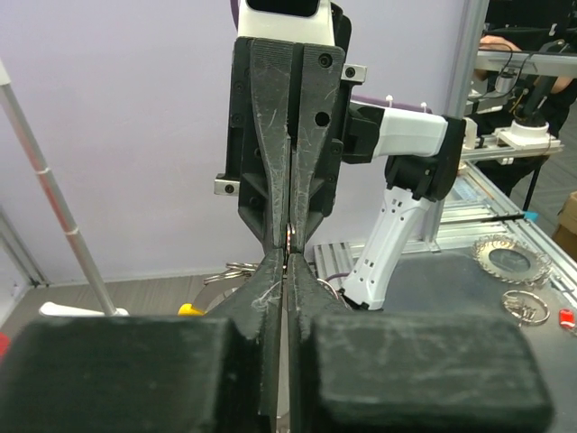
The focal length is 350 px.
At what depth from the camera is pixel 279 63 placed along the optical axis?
18.1cm

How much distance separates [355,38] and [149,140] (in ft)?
1.489

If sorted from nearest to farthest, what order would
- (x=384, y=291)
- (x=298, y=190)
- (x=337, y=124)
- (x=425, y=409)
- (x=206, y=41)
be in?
1. (x=425, y=409)
2. (x=298, y=190)
3. (x=337, y=124)
4. (x=384, y=291)
5. (x=206, y=41)

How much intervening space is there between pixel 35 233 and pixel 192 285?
1.299 ft

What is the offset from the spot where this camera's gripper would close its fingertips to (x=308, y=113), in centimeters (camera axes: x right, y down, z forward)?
(1.2, -7.1, 3.1)

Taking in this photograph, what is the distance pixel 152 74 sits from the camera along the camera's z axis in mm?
657

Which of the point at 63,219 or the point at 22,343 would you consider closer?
the point at 22,343

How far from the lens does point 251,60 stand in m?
0.179

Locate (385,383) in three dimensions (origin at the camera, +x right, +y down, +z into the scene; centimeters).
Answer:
(0.8, 1.5, 3.1)

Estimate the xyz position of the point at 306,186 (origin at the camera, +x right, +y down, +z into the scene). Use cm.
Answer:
(0.8, -1.5, 16.8)

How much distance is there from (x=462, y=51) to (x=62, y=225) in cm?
77.6

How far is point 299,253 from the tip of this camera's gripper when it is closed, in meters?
0.008

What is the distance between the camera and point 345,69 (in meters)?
0.202

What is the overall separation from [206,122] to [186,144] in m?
0.067

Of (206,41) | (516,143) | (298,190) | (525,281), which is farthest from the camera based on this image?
(516,143)

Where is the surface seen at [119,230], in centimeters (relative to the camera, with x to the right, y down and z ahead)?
(-40.6, 3.0, 84.2)

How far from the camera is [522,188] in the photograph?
1.784 metres

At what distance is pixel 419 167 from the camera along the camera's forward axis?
50.5cm

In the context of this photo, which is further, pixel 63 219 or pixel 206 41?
pixel 206 41

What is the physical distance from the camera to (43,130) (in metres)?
0.697

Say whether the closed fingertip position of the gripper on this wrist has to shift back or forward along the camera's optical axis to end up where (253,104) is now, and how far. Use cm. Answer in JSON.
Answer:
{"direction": "forward", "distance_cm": 3.1}

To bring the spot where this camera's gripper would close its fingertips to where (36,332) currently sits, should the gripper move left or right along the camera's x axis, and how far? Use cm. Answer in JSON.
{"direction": "left", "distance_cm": 2.2}

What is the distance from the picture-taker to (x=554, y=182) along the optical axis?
7.365 ft

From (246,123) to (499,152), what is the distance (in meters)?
1.317

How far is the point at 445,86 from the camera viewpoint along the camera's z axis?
2.336 ft

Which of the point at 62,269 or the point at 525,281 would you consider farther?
the point at 62,269

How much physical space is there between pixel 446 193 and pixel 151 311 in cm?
64.2
